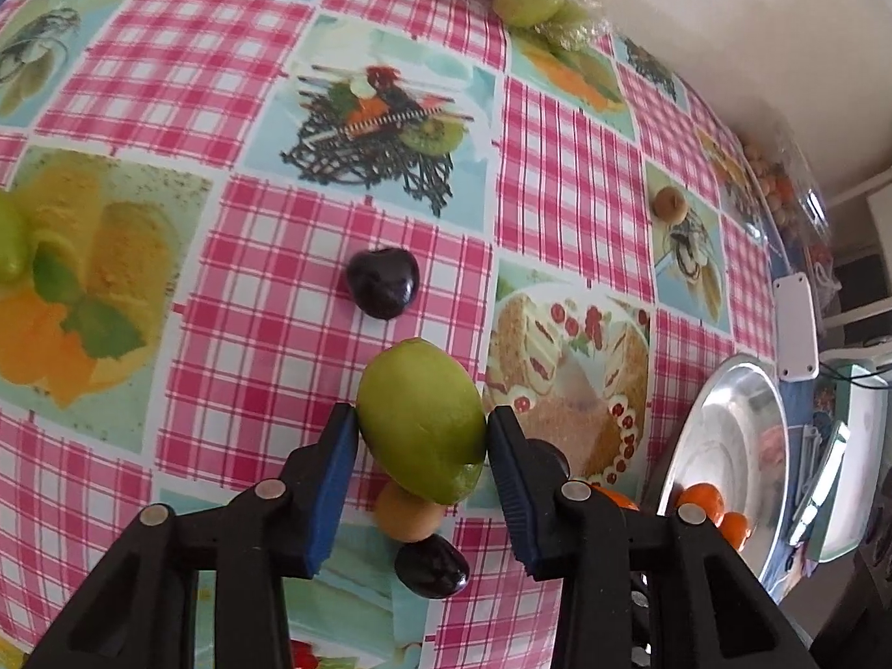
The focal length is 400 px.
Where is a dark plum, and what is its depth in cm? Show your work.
Position in the image: (380, 277)
Edges: (378, 249), (389, 319)
Size in pixels = √((389 − 378)² + (319 − 249)²) = 71 px
Physical size ≈ 2.6 cm
Distance from the camera = focal length × physical size / size in pixels = 400 × 2.6 / 71 = 14.6 cm
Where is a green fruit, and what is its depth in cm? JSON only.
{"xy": [419, 407], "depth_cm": 10.7}
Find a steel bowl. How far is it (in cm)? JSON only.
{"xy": [730, 445], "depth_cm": 23.1}
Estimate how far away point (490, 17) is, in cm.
23.2
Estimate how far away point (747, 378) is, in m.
0.22
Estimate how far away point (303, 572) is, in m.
0.06
